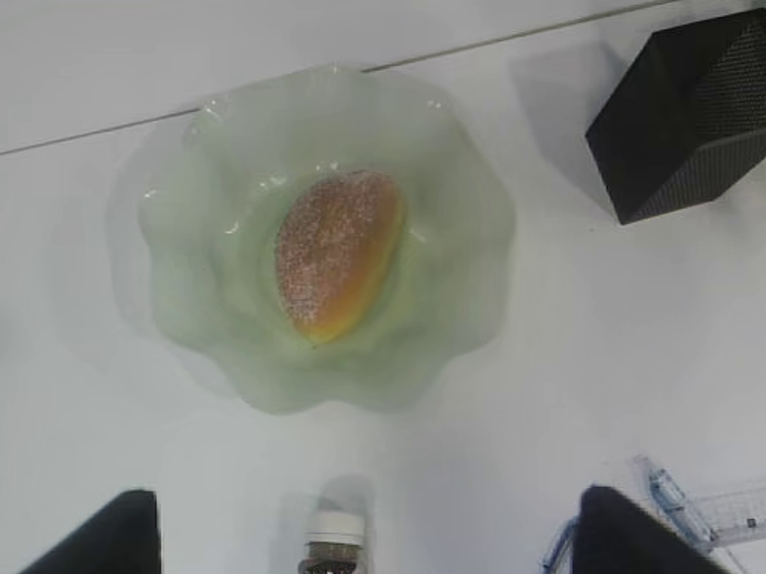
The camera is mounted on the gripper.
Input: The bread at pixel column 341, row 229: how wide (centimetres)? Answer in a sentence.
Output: The bread at pixel column 341, row 229 is roughly 6.7 centimetres across.
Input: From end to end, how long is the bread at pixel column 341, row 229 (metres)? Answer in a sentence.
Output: The overall length of the bread at pixel column 341, row 229 works out to 0.104 metres.
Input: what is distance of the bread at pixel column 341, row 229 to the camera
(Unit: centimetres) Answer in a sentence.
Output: The z-distance from the camera to the bread at pixel column 341, row 229 is 42.4 centimetres.
